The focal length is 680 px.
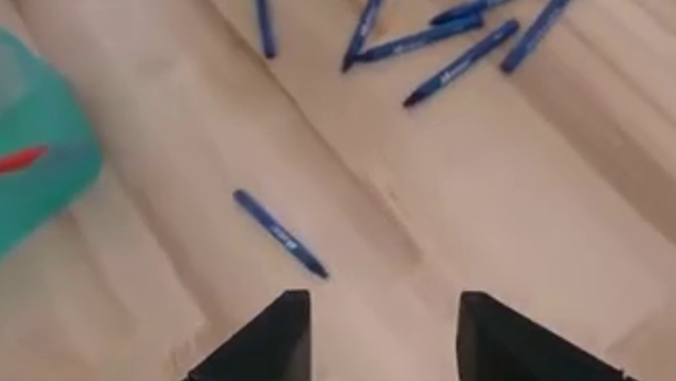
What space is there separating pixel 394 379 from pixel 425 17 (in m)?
0.235

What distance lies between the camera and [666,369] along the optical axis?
1.173 ft

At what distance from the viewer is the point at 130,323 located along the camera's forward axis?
46.4cm

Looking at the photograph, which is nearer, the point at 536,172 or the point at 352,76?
the point at 536,172

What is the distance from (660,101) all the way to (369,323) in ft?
0.704

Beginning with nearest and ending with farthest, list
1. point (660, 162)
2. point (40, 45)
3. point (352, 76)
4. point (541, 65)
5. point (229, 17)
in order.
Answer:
point (660, 162), point (541, 65), point (352, 76), point (229, 17), point (40, 45)

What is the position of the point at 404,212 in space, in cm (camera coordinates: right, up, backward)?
(4.2, -1.4, -42.4)

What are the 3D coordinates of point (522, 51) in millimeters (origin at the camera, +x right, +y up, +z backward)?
(115, 87, -426)

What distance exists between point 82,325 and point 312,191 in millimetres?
192

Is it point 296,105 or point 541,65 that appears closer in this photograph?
point 541,65

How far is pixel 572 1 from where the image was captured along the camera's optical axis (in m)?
0.428

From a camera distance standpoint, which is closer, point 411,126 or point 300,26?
point 411,126

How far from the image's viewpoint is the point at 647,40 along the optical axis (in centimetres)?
40.7

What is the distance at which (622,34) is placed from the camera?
0.413 metres

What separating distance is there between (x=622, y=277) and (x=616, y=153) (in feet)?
0.236

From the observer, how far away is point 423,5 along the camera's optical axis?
1.506ft

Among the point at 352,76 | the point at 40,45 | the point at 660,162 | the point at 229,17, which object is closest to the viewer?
the point at 660,162

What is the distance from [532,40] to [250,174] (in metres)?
0.204

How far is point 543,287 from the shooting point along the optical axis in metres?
0.387

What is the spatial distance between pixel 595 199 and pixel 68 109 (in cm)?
37.4

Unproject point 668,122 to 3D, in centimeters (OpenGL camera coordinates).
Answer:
(19.0, 3.9, -39.1)

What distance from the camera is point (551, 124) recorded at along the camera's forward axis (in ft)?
1.351

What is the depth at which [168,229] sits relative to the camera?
1.556 ft
